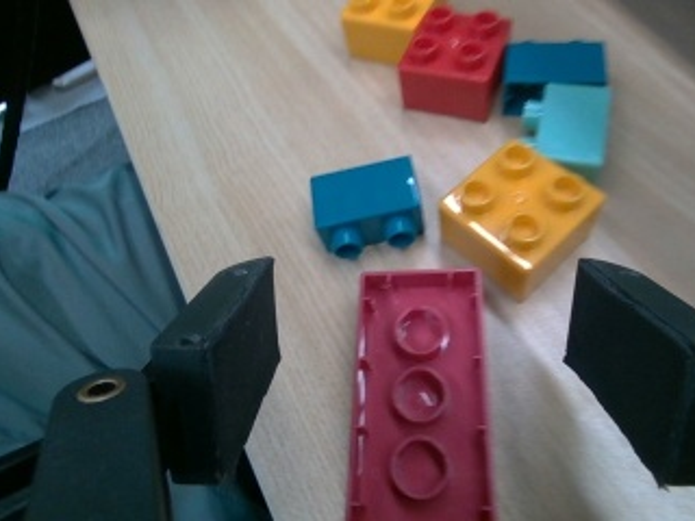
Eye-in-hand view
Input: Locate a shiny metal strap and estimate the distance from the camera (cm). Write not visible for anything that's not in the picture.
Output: not visible
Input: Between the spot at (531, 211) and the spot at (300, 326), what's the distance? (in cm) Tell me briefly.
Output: Estimated: 7.2 cm.
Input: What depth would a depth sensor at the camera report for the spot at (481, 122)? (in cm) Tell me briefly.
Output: Looks like 16.1 cm.
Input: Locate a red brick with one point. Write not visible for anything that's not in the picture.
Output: (420, 417)
